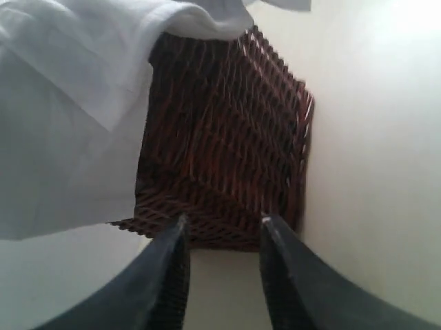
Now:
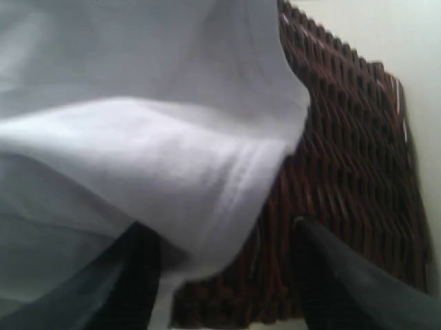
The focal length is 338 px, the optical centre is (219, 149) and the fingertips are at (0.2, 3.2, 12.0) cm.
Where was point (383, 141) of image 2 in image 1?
[288, 129]
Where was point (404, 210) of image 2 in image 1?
[289, 176]
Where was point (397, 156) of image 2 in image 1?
[295, 143]
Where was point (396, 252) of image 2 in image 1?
[276, 198]
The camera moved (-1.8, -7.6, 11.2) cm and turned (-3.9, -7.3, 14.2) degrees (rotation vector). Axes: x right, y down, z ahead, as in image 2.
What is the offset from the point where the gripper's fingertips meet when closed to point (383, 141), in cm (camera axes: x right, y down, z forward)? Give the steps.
Match in image 1: (288, 129)
Lens distortion: small
Corrected for the turn = (288, 129) rotated by (3.9, 7.3, -14.2) degrees = (324, 82)
Shift in x = 324 − 383 = -59 px
Pixels from centre = 324 − 219 = 105 px
Depth = (focal length × move right − pixels from centre × move ahead) / shift = (338 × (-1.8) − 105 × 11.2) / (-59) = (-608.4 − 1176) / (-59) = -1784.4 / (-59) = 30.2 cm
Right of the camera = (x − centre x) × depth / focal length = (383 − 219) × 30.2 / 338 = 14.7 cm
Down from the camera = (y − centre y) × depth / focal length = (141 − 149) × 30.2 / 338 = -0.7 cm
From the fingertips = (right, down, depth) − fingertips = (14.7, -0.7, 30.2) − (0.2, 3.2, 12.0) = (14.5, -3.9, 18.2) cm
Between the fingers? no
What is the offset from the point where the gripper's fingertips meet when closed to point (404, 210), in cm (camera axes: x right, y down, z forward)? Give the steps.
Match in image 1: (289, 176)
Lens distortion: small
Corrected for the turn = (289, 176) rotated by (3.9, 7.3, -14.2) degrees = (337, 130)
Shift in y = 130 − 210 = -80 px
Pixels from centre = 130 − 149 = -19 px
Depth = (focal length × move down − pixels from centre × move ahead) / shift = (338 × (-7.6) − (-19) × 11.2) / (-80) = (-2568.8 − (-212.8)) / (-80) = -2356 / (-80) = 29.4 cm
Right of the camera ≈ 15.8 cm
Down from the camera ≈ 5.2 cm
From the fingertips = (right, down, depth) − fingertips = (15.8, 5.2, 29.4) − (0.2, 3.2, 12.0) = (15.6, 2.0, 17.4) cm
Between the fingers? no
